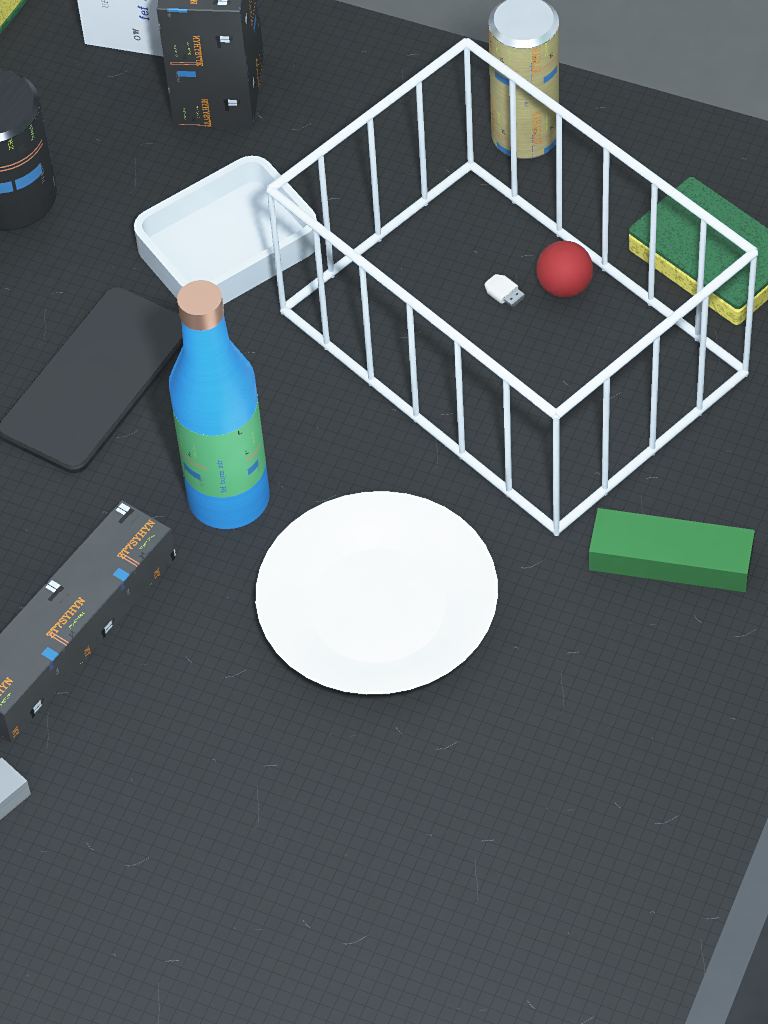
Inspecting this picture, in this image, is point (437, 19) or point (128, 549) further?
point (437, 19)

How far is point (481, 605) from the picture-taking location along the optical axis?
229.2 centimetres

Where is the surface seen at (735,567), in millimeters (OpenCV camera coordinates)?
(247, 39, 2293)

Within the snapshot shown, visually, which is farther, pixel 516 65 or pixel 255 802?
pixel 516 65

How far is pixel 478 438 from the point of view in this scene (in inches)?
94.34

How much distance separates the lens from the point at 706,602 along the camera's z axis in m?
2.306

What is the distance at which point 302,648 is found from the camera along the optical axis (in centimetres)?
228.4

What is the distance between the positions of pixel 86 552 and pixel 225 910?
288mm

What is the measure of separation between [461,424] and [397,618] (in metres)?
0.153

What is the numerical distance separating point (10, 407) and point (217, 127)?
1.010 ft

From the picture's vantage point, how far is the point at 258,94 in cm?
259.8

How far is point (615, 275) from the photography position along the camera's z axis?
2.469 metres

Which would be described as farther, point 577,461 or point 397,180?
point 397,180

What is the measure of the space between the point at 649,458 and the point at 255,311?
32.6 centimetres

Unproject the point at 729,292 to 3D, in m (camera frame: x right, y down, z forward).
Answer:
(0.257, -0.163, 2.430)

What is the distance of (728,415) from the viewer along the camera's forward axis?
2.398 meters

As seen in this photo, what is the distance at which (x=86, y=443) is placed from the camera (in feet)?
7.872
